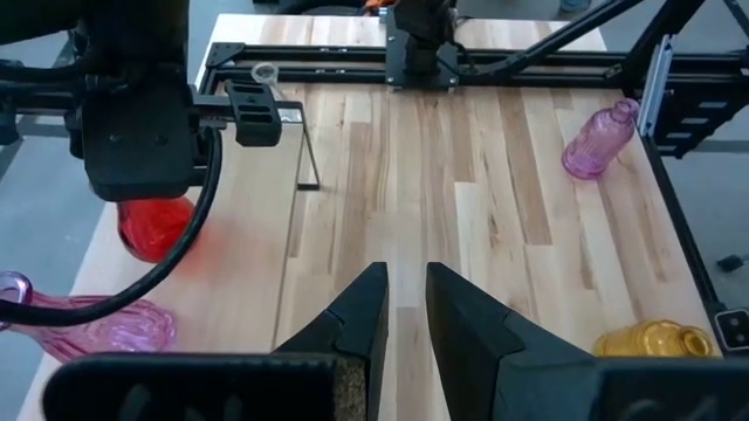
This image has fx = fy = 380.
Question: To set a block down between the yellow vase located at (x=661, y=338) and the red vase located at (x=155, y=218) in the image, which side of the yellow vase located at (x=661, y=338) should it go on, right or left?
Answer: left

Question: If the yellow vase located at (x=661, y=338) slid a bit leftward in the camera's view, would the room between it and the gripper become larger or smaller?
Answer: smaller

Question: Which direction, right or left, would the red vase located at (x=155, y=218) travel in this view if relocated farther from the gripper on the same side?
Answer: left

